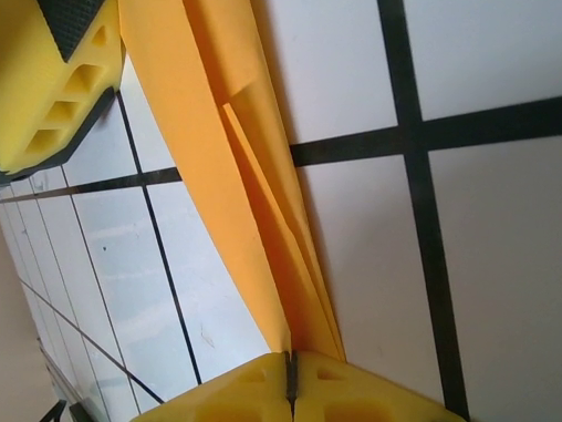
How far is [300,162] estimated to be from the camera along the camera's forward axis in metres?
0.08

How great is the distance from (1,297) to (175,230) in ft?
1.87

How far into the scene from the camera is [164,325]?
16.1cm

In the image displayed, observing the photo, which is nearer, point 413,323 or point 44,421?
point 413,323

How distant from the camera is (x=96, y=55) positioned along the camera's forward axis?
110 mm

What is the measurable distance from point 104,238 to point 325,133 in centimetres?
14.8

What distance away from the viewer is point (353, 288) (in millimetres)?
76

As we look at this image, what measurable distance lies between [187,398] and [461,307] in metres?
0.05

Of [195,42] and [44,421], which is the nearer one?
[195,42]

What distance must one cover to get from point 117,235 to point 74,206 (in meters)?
0.06

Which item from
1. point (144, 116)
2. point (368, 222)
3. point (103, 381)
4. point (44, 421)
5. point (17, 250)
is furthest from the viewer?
point (17, 250)

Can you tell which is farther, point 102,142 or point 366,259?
point 102,142

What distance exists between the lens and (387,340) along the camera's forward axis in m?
0.07

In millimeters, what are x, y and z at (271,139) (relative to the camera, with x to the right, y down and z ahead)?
(-2, -12, 76)

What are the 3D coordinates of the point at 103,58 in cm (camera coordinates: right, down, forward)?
(-4.6, -3.9, 11.3)

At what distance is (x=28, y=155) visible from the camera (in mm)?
121

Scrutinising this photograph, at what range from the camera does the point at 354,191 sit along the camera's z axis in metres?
0.07

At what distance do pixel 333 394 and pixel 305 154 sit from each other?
1.59 inches

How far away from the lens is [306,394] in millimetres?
71

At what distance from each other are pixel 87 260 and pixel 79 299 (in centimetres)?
6.7

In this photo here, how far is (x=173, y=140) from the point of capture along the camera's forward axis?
0.10 meters

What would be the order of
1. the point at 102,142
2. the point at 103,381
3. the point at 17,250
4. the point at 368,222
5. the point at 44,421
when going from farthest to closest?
the point at 17,250 > the point at 44,421 > the point at 103,381 > the point at 102,142 > the point at 368,222

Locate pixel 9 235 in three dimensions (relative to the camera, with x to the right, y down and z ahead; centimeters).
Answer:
(-31.5, 2.8, 50.4)
